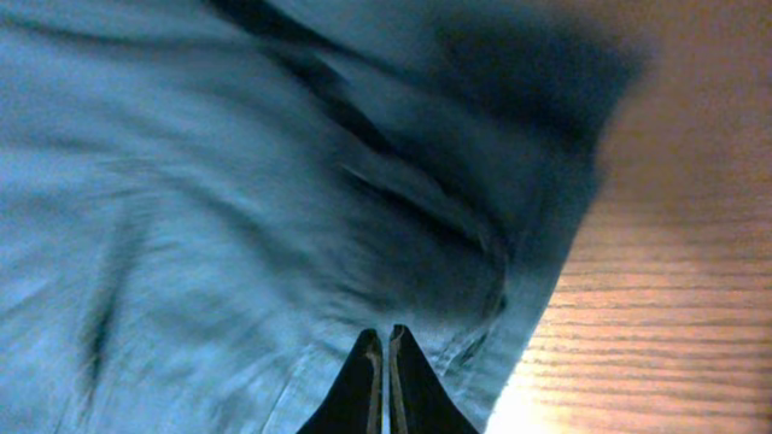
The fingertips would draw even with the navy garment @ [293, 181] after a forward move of 0.06 m.
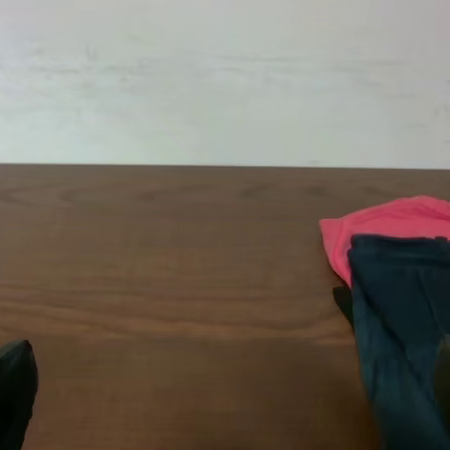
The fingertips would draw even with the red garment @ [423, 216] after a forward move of 0.35 m.
